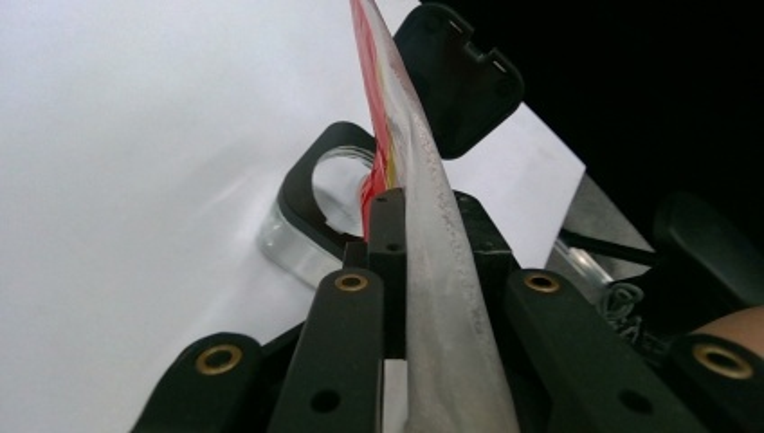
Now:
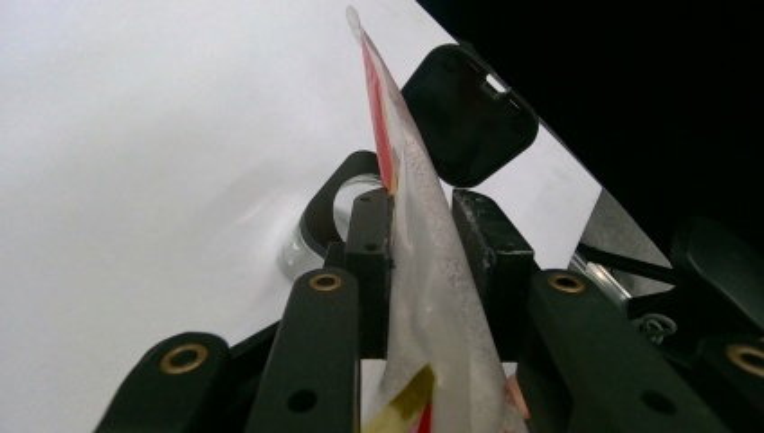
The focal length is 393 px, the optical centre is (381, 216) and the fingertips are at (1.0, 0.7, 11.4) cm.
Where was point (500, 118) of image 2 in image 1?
[483, 82]
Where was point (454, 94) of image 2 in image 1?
[436, 57]
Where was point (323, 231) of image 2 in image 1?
[302, 205]
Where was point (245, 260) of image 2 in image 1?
[223, 242]
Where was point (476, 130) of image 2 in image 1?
[460, 96]
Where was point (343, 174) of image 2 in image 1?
[321, 146]
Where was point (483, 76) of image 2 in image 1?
[467, 37]
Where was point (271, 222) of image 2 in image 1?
[248, 202]
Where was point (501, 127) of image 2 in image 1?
[485, 91]
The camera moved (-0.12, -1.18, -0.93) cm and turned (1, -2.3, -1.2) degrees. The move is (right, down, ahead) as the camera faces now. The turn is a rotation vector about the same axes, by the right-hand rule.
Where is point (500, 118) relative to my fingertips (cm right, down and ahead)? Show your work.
Same point in image 1: (483, 82)
Lens distortion: small
Without the rotation = (483, 82) rotated by (-1, 2.3, 1.2) degrees = (502, 90)
Parallax in y = 90 - 118 = -28 px
Pixels from centre = 90 - 216 = -126 px
Depth = (focal length × move down - pixels from centre × move ahead) / parallax = (393 × (-1.18) - (-126) × (-0.93)) / (-28) = (-463.74 - 117.18) / (-28) = -580.92 / (-28) = 20.7 cm
Right of the camera = (x - centre x) × depth / focal length = (500 - 381) × 20.7 / 393 = 6.3 cm
Down from the camera = (y - centre y) × depth / focal length = (118 - 216) × 20.7 / 393 = -5.2 cm
Offset = (right, down, depth) - fingertips = (6.3, -5.2, 20.7) - (1.0, 0.7, 11.4) = (5.3, -5.9, 9.3) cm
If I closed now, would that point be between the fingertips? no
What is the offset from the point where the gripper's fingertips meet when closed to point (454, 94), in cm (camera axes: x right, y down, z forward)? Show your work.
Same point in image 1: (436, 57)
Lens distortion: small
Without the rotation = (436, 57) rotated by (-1, 2.3, 1.2) degrees = (455, 65)
Parallax in y = 65 - 94 = -29 px
Pixels from centre = 65 - 216 = -151 px
Depth = (focal length × move down - pixels from centre × move ahead) / parallax = (393 × (-1.18) - (-151) × (-0.93)) / (-29) = (-463.74 - 140.43) / (-29) = -604.17 / (-29) = 20.8 cm
Right of the camera = (x - centre x) × depth / focal length = (454 - 381) × 20.8 / 393 = 3.9 cm
Down from the camera = (y - centre y) × depth / focal length = (94 - 216) × 20.8 / 393 = -6.5 cm
Offset = (right, down, depth) - fingertips = (3.9, -6.5, 20.8) - (1.0, 0.7, 11.4) = (2.9, -7.2, 9.4) cm
If I closed now, would that point be between the fingertips? no
